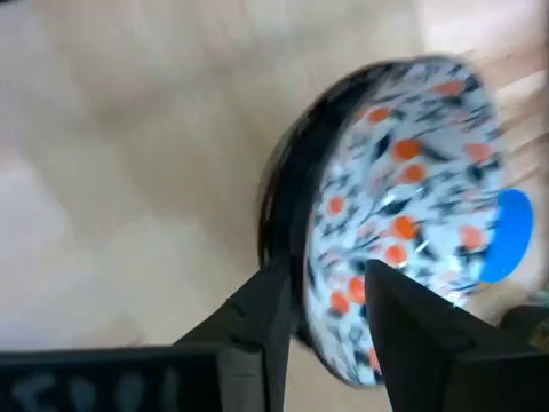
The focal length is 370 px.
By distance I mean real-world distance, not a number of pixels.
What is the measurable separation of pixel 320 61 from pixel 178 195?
0.302ft

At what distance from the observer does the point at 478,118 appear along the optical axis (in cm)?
14.0

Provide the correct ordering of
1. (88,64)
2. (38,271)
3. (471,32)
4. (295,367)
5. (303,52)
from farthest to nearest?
(471,32)
(38,271)
(295,367)
(303,52)
(88,64)

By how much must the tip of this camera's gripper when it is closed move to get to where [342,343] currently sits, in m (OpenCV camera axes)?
(0.008, 0.032, 0.028)

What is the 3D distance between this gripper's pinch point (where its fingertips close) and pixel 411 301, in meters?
0.035

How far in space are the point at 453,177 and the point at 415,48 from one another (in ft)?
0.272

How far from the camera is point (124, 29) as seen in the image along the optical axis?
0.469 feet

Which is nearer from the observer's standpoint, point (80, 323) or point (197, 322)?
point (197, 322)

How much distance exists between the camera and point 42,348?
11.50 inches

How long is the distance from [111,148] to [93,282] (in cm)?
18.6

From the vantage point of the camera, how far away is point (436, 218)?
0.170 meters

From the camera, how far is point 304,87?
0.178 m

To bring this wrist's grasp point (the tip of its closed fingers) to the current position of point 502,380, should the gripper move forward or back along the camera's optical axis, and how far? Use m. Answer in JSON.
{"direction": "back", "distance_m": 0.063}

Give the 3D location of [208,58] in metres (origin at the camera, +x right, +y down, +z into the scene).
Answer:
(-0.027, -0.062, 0.158)

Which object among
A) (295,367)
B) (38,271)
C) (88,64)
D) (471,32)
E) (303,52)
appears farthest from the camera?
(471,32)

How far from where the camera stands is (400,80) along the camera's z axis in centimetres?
11.7

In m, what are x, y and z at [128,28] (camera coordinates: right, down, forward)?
(-0.055, -0.067, 0.144)

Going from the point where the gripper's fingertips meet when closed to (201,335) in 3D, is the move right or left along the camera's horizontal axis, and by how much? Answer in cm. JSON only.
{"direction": "left", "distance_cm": 3.0}

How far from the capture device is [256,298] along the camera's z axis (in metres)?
0.077

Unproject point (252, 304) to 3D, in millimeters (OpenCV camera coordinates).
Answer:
(-4, 20, 74)

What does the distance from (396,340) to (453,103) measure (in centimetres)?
10.0

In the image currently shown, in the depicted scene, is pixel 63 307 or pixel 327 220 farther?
pixel 63 307

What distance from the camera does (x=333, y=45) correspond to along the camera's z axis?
0.585 feet

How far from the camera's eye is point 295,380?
0.215m

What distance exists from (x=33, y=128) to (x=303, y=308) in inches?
4.59

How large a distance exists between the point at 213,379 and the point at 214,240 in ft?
0.467

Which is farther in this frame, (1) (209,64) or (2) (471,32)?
(2) (471,32)
